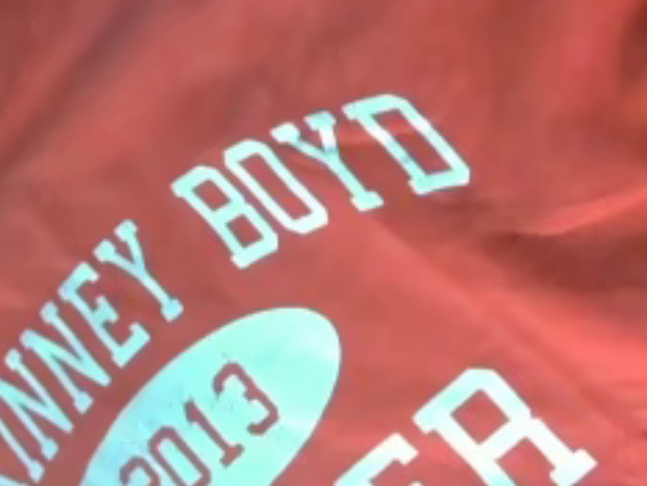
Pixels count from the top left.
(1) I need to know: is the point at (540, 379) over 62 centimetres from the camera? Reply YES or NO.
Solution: NO
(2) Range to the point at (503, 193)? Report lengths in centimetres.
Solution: 29.6 centimetres
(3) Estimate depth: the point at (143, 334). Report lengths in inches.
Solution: 13.4 inches
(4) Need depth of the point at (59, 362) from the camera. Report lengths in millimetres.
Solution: 350 millimetres
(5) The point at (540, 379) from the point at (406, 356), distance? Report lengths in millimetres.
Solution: 44 millimetres
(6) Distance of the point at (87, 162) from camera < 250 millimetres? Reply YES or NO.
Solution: NO
